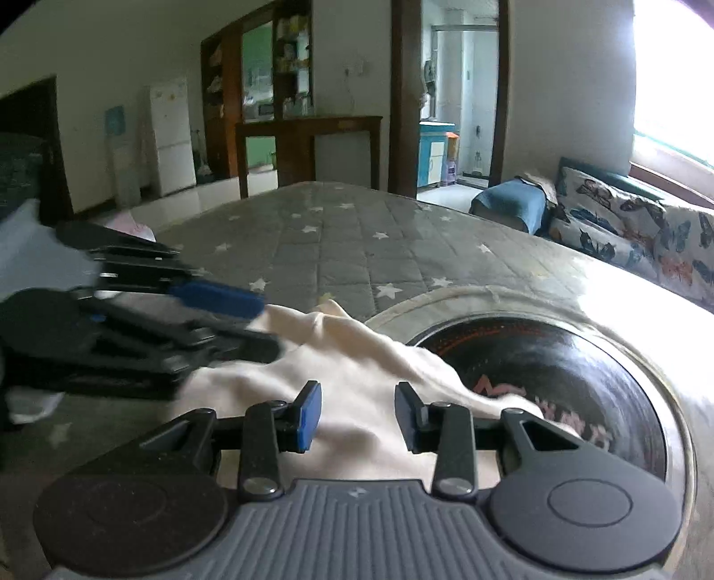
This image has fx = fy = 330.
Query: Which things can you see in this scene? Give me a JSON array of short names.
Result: ["pale cloth", "round black cooktop", "table with a star-patterned cover", "sofa", "butterfly-print cushions", "wooden shelf unit", "tall wooden counter", "white fridge", "blue cabinet", "window", "gripper fingers"]
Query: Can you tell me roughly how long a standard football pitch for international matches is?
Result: About 100 to 110 metres
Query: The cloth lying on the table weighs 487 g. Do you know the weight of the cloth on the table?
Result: The cloth weighs 487 g.
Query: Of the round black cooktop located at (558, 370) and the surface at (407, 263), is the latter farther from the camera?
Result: Yes
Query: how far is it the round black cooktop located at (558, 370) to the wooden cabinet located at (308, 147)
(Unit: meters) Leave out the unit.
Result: 2.01
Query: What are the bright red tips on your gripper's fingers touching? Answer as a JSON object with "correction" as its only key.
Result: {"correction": "The finger tips aren't red; the coloured parts are blue."}
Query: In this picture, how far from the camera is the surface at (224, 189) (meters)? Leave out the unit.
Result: 3.35
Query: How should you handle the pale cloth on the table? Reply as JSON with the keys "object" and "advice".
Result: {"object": "pale cloth", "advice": "Pinch a raised fold gently, lift it slowly so it doesn't snag, and keep it off the cooktop in case that is hot."}
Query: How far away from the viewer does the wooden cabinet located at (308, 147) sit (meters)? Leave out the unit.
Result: 1.87
